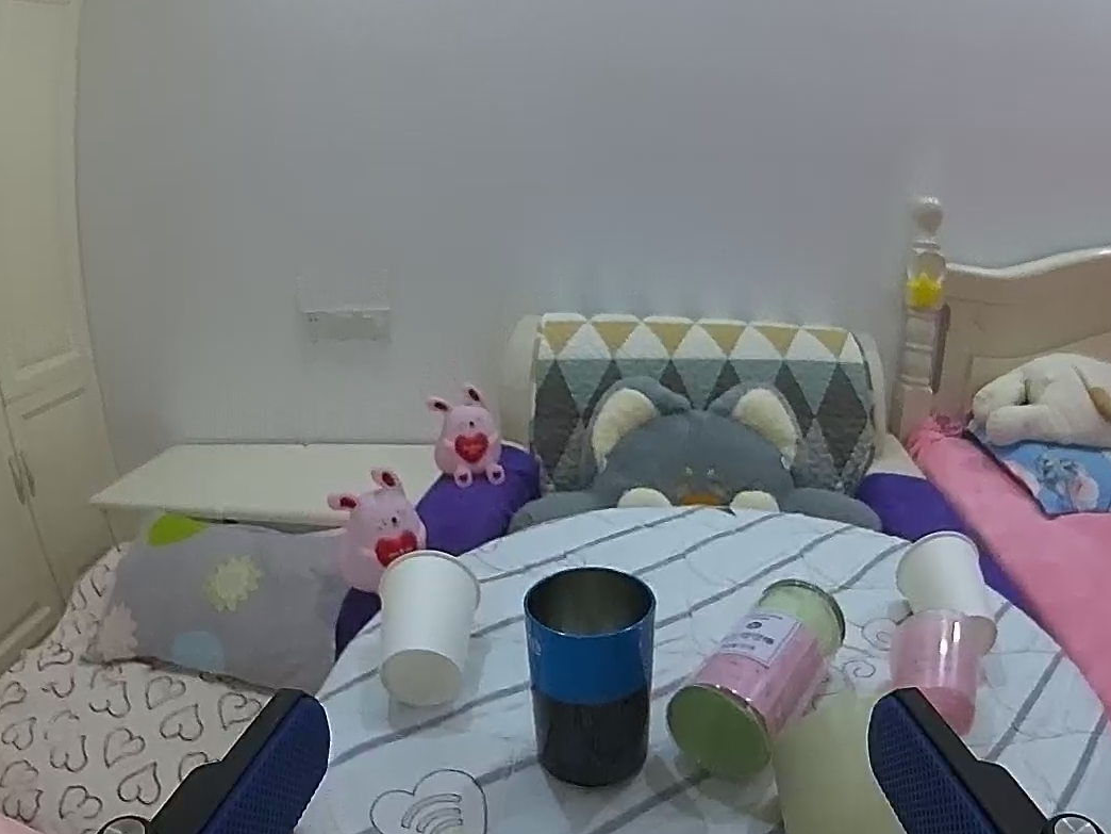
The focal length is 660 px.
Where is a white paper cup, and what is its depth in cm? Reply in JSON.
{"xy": [428, 594], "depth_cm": 42.0}
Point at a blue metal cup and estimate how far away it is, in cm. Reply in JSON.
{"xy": [599, 681], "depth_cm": 31.4}
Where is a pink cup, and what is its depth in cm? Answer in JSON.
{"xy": [937, 657], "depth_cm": 35.3}
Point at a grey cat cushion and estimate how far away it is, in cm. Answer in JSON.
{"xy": [215, 600], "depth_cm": 104.8}
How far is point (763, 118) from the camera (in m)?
1.15
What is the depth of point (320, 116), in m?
1.24
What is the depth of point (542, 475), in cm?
126.1
